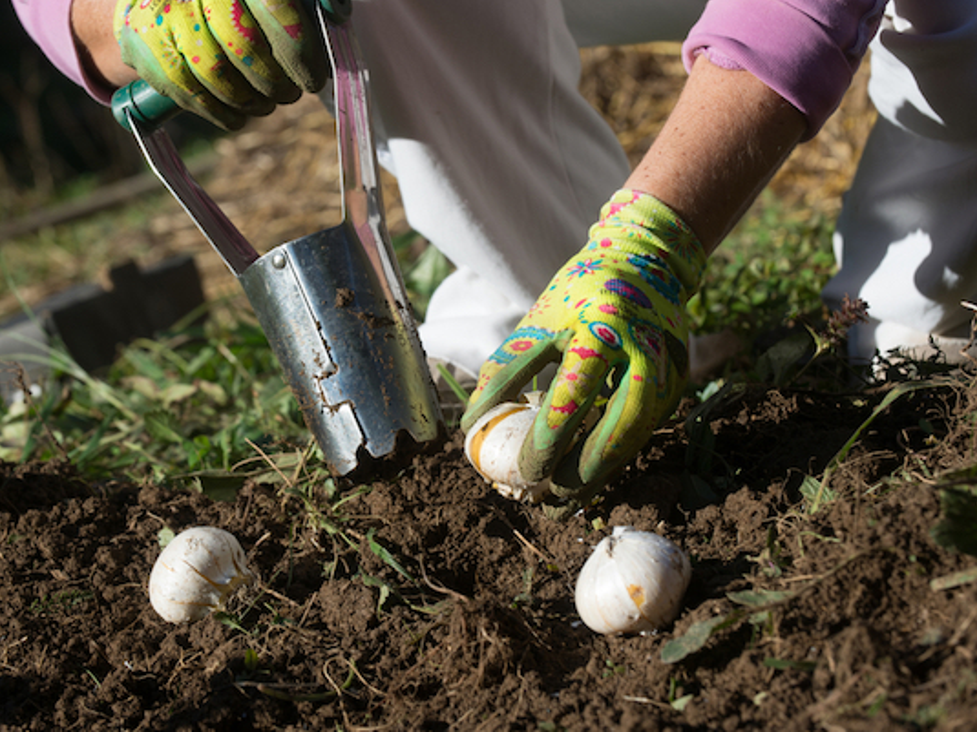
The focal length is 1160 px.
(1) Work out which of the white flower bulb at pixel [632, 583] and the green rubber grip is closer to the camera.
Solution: Looks like the white flower bulb.
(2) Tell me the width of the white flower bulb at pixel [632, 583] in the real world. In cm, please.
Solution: That'd be about 5.0 centimeters.
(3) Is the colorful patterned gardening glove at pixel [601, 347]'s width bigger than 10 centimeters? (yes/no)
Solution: no
